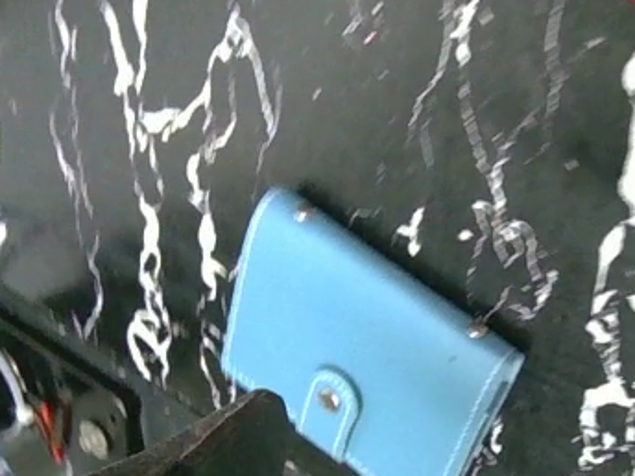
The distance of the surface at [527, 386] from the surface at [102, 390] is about 23.9 cm.
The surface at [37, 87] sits 37.5 cm from the camera.
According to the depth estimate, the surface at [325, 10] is 25.9 cm from the camera.
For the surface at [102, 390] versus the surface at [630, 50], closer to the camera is the surface at [630, 50].
